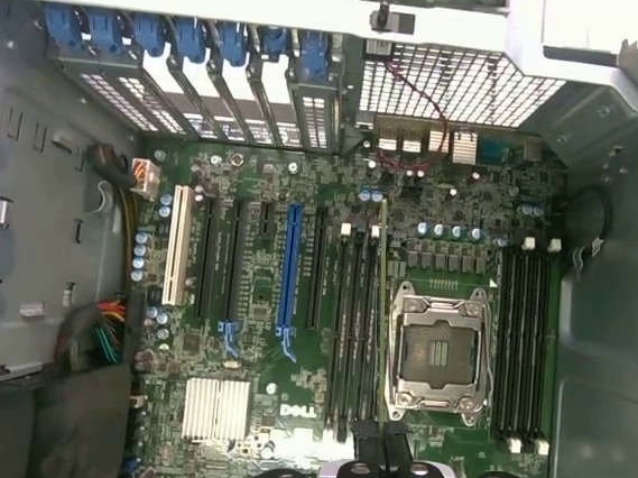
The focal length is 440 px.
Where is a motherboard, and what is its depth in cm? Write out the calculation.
Position in the image: (327, 292)
Edge pixels: (145, 327), (556, 318)
Apparent size = sqrt((556 - 145)^2 + (327 - 318)^2) = 411 px
Actual size: about 30.7 cm
Depth = focal length * actual size / apparent size = 440 * 30.7 / 411 = 32.9 cm
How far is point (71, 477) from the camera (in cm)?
23.7
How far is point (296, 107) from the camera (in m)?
0.26
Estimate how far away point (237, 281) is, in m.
0.33
